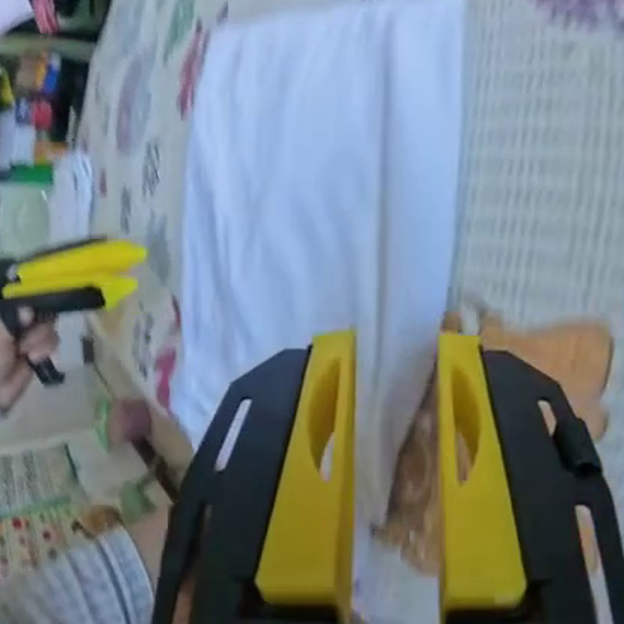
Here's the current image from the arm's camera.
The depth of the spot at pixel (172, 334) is 0.472 m.
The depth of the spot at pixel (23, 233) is 2.223 m.
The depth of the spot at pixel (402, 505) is 0.227 m.
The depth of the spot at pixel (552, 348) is 0.157 m.
